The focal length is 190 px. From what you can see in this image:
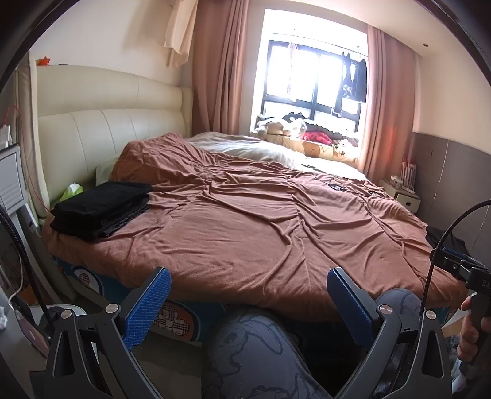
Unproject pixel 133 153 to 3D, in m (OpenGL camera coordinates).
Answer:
(-0.496, 0.248, -0.693)

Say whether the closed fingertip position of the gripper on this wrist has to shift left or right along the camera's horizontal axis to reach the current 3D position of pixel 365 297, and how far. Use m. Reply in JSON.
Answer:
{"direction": "right", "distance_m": 0.062}

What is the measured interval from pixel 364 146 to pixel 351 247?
159.8 cm

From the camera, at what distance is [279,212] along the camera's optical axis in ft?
2.078

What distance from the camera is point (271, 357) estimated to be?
0.668 ft

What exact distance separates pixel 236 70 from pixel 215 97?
34.2cm

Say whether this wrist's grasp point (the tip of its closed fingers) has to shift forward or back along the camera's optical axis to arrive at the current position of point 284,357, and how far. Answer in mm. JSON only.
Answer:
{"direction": "forward", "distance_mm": 75}

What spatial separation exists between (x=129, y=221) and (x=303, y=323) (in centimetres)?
53.6

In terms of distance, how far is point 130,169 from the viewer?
0.673 meters

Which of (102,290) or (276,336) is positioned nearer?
(276,336)

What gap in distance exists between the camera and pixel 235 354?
214 mm

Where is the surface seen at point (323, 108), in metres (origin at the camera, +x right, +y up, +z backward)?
(0.951, 1.257, -1.914)

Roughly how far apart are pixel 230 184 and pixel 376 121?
1.691 meters

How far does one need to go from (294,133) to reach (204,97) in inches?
39.66

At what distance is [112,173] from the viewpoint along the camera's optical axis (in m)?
0.663

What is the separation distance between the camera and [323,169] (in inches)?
52.59

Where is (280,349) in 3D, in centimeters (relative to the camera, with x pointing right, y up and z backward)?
(5.2, -20.6, -22.0)

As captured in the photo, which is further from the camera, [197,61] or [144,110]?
[197,61]

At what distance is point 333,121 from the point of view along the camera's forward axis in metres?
1.966

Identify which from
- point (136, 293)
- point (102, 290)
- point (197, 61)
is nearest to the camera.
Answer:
point (136, 293)

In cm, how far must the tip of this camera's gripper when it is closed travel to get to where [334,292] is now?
6.5

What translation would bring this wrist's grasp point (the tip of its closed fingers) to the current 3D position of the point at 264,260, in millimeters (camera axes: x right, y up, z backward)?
(39, -74, -265)

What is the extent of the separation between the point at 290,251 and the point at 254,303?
0.549 feet

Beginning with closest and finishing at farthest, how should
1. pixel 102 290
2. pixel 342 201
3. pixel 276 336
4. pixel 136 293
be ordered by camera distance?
pixel 136 293 < pixel 276 336 < pixel 102 290 < pixel 342 201

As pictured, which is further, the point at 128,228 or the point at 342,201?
the point at 342,201

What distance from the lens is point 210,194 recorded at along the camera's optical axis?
0.737 m

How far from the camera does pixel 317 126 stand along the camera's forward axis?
188.4 centimetres
